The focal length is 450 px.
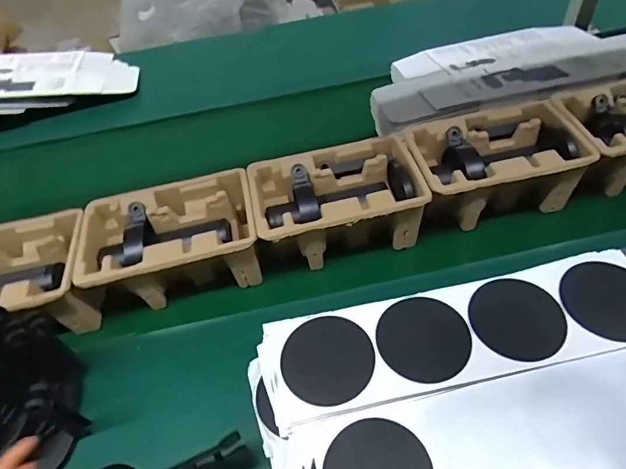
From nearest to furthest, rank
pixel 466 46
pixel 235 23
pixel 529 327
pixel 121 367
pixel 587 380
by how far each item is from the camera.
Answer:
pixel 587 380
pixel 529 327
pixel 121 367
pixel 466 46
pixel 235 23

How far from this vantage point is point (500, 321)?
446mm

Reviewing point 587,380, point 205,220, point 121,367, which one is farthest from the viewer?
point 205,220

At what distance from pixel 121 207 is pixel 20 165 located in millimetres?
598

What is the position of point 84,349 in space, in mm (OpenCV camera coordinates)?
(-300, 151, 592)

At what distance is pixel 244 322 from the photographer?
58.1cm

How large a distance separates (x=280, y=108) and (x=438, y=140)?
1.656ft

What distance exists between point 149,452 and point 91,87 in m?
0.791

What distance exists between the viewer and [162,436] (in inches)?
20.03

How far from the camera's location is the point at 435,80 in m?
0.744

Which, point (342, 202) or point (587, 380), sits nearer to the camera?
point (587, 380)

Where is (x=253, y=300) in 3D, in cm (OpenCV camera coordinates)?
(-8.6, 9.6, 65.2)

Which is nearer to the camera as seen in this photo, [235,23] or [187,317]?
[187,317]

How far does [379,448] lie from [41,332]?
381 mm

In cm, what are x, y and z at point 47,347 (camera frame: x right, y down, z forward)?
(-30.2, 12.9, 51.5)

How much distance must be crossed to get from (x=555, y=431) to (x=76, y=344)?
0.571 metres

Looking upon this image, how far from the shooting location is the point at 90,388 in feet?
1.793

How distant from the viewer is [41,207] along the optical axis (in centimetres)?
110.9

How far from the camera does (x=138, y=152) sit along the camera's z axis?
3.489 ft

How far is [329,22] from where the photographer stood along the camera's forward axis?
1.268 metres

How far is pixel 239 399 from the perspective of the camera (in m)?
0.528

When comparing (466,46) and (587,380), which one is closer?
(587,380)

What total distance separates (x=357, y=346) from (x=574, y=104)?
19.08 inches
